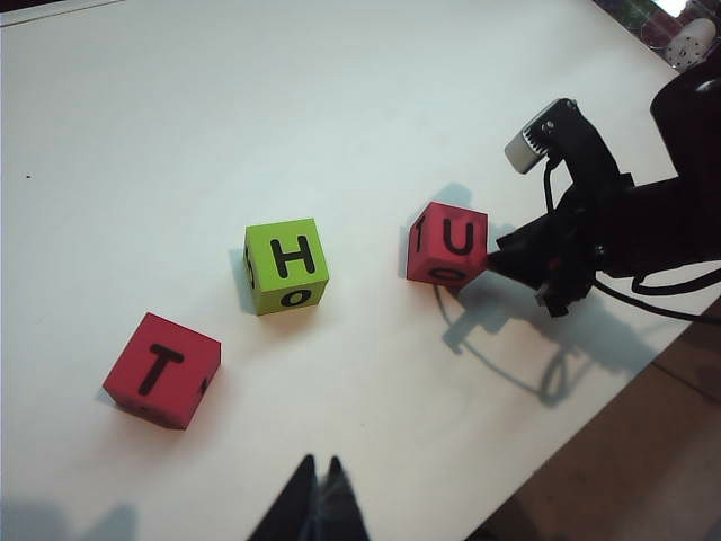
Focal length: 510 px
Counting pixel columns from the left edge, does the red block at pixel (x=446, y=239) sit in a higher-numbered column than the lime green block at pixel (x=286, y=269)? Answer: yes
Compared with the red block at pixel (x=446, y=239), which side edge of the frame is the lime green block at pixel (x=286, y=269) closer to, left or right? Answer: left
